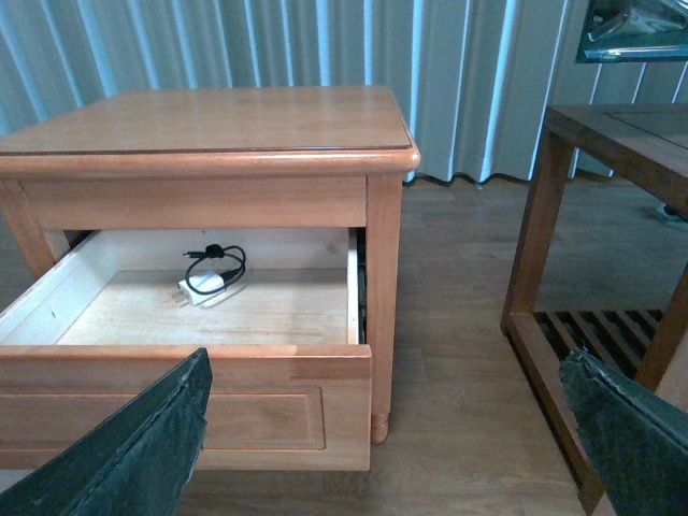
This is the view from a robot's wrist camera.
Give the depth of pixel (557,159) relative to the camera. A rough figure will do. approximately 70cm
pixel (63,389) further than 20cm from cam
Answer yes or no. yes
Compute the depth difference, pixel (461,266) minus pixel (384,197). A rough figure will do. approximately 68cm
Of pixel (628,165) and pixel (670,471), which is a longer way from the camera? pixel (628,165)
what depth is pixel (12,57) at
A rough figure will do. approximately 132cm
